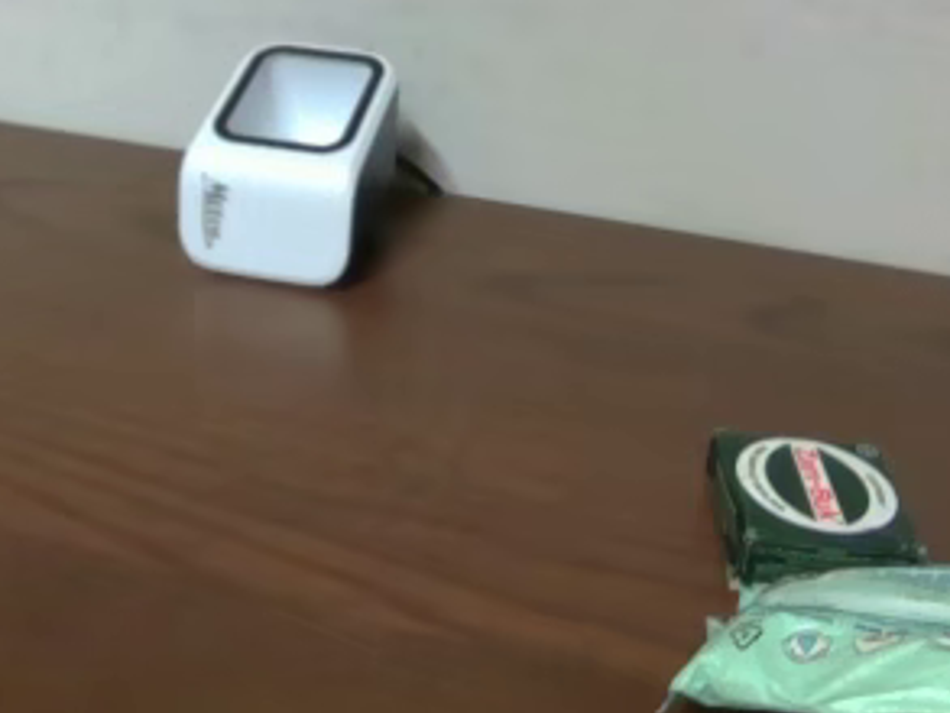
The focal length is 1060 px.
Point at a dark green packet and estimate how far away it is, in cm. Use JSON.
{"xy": [808, 507], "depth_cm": 35.7}
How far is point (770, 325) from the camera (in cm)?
51.7
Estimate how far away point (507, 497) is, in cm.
39.1
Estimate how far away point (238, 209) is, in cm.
50.2
